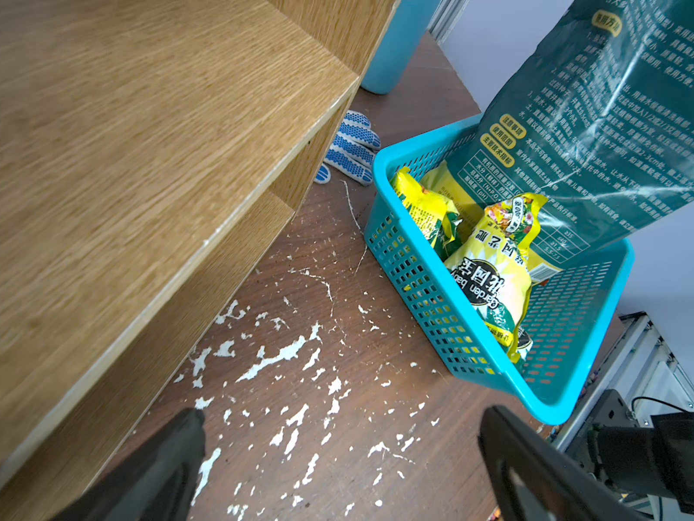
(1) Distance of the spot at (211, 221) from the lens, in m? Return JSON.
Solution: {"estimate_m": 0.109}
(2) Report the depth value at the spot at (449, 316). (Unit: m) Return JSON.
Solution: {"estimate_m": 0.278}
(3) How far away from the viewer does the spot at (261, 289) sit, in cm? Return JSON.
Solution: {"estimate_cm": 28.3}
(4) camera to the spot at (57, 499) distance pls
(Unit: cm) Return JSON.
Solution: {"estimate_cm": 16.8}
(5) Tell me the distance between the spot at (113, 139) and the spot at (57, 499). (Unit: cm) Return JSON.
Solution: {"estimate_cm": 20.4}
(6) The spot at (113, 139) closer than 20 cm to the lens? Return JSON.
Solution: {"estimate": true}
